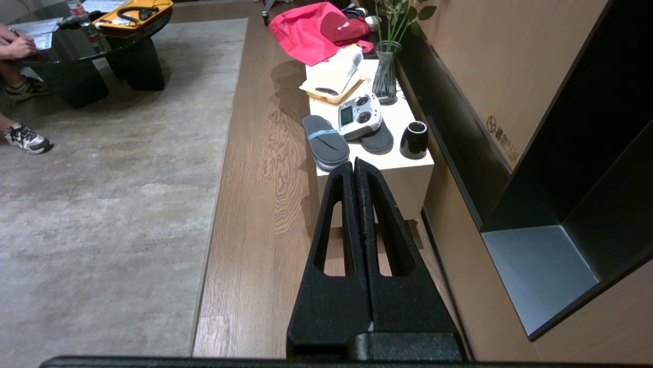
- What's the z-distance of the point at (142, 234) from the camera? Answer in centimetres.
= 139.7
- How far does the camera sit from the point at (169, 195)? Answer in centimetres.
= 154.2
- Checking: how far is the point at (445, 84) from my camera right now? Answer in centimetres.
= 110.5
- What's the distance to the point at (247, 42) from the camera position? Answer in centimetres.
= 260.8
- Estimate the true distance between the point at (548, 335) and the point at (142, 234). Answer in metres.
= 1.452
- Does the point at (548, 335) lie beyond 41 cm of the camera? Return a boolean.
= true
